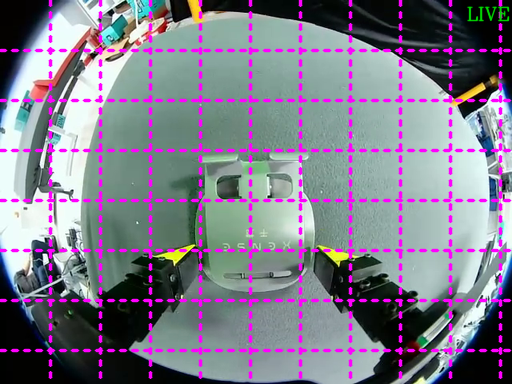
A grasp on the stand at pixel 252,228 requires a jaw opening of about 8 cm.
